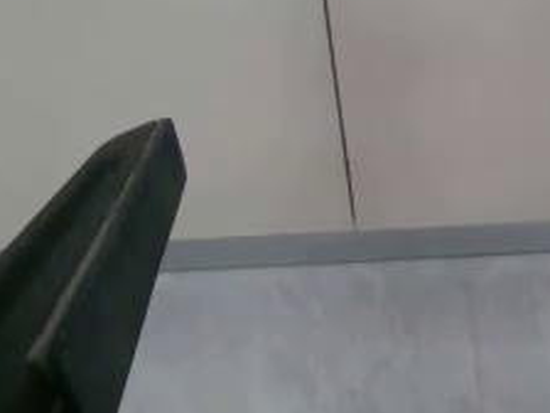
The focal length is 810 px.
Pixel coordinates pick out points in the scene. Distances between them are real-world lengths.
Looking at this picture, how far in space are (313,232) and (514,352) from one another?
26.4cm

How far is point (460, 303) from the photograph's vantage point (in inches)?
36.63

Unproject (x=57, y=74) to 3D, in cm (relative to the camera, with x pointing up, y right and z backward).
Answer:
(11.9, -19.2, -76.2)

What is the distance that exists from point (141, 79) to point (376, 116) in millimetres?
220

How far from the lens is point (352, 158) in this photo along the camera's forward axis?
2.654 feet

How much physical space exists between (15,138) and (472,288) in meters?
0.52

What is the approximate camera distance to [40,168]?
33.30 inches

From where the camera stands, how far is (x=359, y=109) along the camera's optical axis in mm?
760

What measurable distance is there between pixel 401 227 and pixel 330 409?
211 mm

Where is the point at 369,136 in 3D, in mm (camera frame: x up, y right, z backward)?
(69, 95, -785)

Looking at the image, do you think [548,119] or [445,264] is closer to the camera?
[548,119]

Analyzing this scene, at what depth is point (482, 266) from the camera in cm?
95.5

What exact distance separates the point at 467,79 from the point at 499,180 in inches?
5.56

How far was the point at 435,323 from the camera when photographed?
919 millimetres

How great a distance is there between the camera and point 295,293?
38.51 inches

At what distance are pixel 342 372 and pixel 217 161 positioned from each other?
0.28 metres

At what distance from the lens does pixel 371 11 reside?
0.68 metres

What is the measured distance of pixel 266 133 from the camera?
0.79 m

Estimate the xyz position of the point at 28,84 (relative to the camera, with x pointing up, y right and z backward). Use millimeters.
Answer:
(111, -220, -771)
